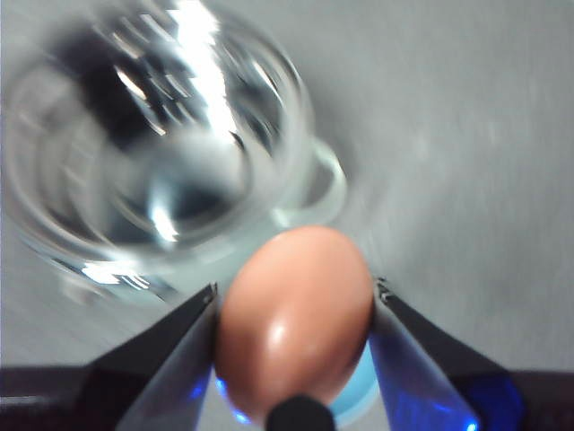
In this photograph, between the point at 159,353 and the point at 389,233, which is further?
the point at 389,233

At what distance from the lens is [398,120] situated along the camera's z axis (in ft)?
1.515

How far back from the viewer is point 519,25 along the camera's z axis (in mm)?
512

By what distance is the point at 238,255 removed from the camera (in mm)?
291

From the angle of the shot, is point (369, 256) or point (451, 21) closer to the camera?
point (369, 256)

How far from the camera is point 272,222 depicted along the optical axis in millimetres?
284

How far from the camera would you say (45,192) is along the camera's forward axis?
0.301 meters

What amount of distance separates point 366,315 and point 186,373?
0.164 feet

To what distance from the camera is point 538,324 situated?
1.297 ft

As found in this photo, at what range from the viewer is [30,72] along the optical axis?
1.032 feet

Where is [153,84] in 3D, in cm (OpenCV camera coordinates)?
(-12.9, -11.9, 37.4)

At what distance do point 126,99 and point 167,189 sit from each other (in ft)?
0.292

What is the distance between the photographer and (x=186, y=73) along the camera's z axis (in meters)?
0.369

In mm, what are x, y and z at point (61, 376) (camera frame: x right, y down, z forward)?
(-32, 23, 56)

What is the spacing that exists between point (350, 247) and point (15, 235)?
405 mm

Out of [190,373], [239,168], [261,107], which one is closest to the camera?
[190,373]

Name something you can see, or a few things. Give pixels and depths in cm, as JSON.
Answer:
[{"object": "brown egg", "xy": [295, 318], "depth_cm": 10.1}]

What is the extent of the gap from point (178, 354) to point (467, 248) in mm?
385
